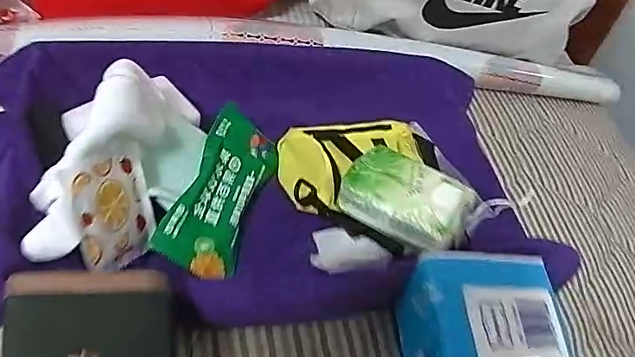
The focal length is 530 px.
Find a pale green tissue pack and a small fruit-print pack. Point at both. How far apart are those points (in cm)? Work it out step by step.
Pale green tissue pack: at (407, 204), depth: about 31.2 cm
Small fruit-print pack: at (109, 204), depth: about 26.3 cm
Offset across the image: about 16.3 cm
Depth offset = 31.2 - 26.3 = 4.9 cm
Straight-line distance = sqrt(offset across the image^2 + depth offset^2) = sqrt(16.3^2 + 4.9^2) = 17.0 cm
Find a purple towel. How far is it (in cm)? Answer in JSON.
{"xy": [238, 83], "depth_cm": 39.9}
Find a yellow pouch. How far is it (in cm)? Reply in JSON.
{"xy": [342, 152], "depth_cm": 36.3}
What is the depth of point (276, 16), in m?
0.50
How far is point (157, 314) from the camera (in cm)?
22.7
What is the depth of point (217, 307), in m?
0.27
